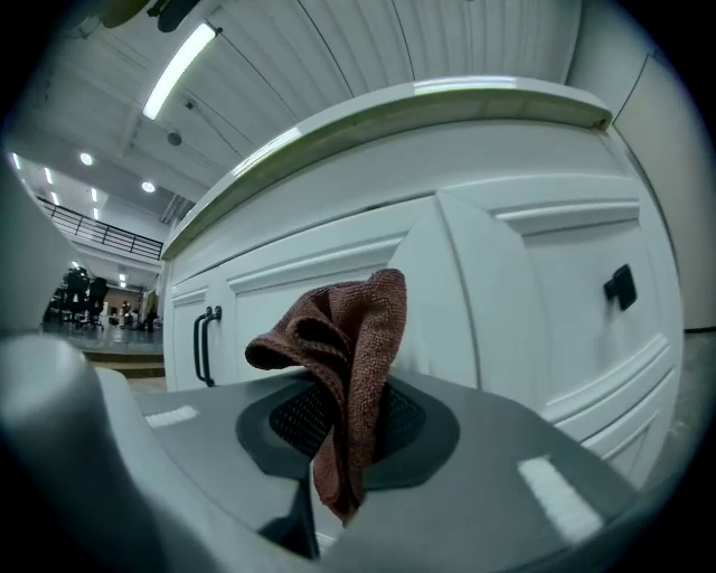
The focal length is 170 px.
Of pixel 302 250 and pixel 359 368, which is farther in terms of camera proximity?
pixel 302 250

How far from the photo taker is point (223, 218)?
23.7 centimetres

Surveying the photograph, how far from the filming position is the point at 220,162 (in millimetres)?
1834

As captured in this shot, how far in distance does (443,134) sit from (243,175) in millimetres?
247

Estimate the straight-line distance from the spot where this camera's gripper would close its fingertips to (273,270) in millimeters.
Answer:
119

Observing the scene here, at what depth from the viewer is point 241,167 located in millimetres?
190

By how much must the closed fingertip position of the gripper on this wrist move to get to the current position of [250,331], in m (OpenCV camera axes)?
(-0.115, 0.003, 0.062)

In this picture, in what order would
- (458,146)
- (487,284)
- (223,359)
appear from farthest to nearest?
(223,359) → (458,146) → (487,284)

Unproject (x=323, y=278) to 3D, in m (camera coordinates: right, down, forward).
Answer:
(-0.030, -0.003, 0.146)

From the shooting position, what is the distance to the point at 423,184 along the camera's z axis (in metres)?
0.13

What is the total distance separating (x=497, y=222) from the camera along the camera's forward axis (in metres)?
0.10

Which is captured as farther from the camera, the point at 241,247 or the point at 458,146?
the point at 241,247

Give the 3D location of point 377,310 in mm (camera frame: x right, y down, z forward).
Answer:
(9, 13, 77)

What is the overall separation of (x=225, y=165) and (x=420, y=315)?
330.9 cm

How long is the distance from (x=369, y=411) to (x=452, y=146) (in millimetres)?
219

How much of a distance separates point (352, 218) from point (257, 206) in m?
0.15

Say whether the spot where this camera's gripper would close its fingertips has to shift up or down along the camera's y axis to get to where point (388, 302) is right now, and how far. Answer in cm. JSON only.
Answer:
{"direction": "up", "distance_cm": 4.4}

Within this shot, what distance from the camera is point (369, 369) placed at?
0.07 m

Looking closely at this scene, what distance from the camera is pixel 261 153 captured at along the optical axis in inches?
6.86

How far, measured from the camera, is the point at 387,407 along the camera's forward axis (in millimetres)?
75

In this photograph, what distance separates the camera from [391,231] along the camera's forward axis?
127 mm

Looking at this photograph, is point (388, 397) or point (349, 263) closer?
point (388, 397)

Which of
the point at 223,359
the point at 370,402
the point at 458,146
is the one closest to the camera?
the point at 370,402

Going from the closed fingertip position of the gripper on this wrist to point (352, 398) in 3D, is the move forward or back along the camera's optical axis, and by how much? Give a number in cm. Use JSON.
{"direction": "back", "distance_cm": 3.2}

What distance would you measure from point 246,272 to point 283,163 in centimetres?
14.1

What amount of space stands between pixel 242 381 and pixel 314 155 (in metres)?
0.28

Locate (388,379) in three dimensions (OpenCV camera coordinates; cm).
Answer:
(1.6, 4.9, 7.7)
